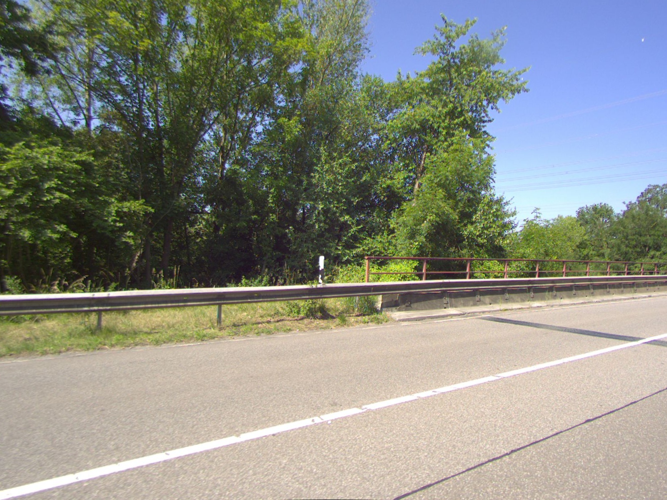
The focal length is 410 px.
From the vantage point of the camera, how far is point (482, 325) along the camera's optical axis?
865cm

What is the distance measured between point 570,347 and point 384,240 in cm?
1166

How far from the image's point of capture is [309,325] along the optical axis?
8.17 m

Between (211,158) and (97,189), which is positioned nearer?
(97,189)

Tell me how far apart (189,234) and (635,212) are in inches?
2117

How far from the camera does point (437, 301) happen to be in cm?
1084

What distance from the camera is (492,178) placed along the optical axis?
1737 cm

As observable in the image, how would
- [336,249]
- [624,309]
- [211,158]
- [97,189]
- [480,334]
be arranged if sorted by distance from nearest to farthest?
1. [480,334]
2. [624,309]
3. [97,189]
4. [336,249]
5. [211,158]

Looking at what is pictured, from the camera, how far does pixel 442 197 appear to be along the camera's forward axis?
17.5 metres

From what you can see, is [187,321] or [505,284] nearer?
[187,321]

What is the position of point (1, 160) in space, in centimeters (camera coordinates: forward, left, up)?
(891, 720, 187)

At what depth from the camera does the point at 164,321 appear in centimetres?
785

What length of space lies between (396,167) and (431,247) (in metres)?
7.26

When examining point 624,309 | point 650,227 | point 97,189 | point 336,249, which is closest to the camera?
point 624,309

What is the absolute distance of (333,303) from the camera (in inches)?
383

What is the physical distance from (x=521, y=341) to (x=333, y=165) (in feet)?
38.9

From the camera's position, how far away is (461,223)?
1796cm

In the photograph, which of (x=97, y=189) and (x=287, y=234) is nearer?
(x=97, y=189)

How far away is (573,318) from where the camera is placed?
965cm

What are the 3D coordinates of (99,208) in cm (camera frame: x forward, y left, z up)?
(1197, 681, 117)

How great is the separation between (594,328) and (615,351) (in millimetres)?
2217

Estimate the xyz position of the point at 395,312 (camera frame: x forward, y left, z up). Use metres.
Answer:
(9.63, -1.46, -1.40)

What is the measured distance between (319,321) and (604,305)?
9185mm
